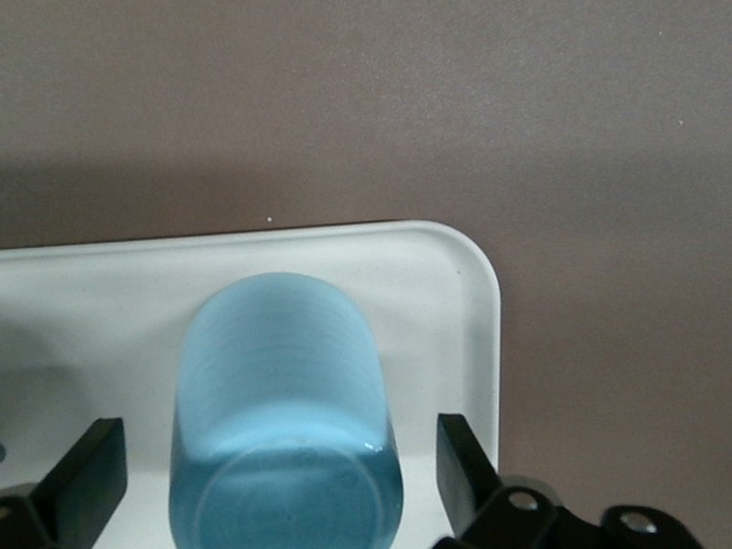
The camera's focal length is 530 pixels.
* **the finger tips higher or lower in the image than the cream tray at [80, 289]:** lower
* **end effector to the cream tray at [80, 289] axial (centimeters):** 3
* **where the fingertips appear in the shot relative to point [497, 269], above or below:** below
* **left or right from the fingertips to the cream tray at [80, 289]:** left
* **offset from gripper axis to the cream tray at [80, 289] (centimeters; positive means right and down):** (-7, -4)
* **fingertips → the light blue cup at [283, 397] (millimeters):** 47
